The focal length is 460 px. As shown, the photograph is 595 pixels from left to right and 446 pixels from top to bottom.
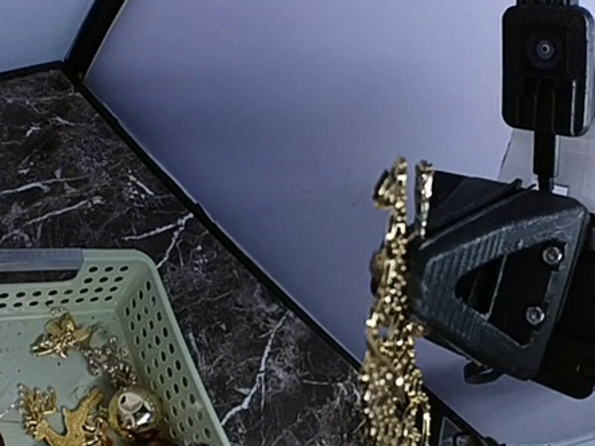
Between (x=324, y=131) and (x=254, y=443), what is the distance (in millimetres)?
367

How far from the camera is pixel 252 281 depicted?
1.882ft

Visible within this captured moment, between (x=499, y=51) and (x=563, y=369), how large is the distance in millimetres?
404

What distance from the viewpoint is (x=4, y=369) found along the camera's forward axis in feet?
1.020

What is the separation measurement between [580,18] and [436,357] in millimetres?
578

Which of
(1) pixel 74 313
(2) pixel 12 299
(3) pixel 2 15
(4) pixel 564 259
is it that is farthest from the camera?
(3) pixel 2 15

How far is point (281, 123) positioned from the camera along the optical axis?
57.4cm

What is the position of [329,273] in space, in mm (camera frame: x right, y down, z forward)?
(44, 70, 636)

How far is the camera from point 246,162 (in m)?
0.615

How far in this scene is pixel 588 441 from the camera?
35.8 cm

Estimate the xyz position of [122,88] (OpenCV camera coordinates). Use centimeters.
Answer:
(-26.9, -20.3, 64.7)

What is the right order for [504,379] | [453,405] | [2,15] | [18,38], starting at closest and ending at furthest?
[2,15] < [18,38] < [504,379] < [453,405]

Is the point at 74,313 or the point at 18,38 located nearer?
the point at 74,313

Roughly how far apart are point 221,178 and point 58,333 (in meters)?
0.339

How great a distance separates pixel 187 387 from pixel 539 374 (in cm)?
27.2

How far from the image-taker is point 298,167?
590mm

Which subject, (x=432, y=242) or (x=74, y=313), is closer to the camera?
(x=432, y=242)

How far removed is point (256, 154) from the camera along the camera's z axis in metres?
0.605

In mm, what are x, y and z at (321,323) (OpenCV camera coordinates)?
(35, 151, 675)

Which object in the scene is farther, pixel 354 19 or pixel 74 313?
pixel 354 19

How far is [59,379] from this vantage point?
33.8 centimetres

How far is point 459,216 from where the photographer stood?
0.413ft

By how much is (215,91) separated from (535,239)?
530mm
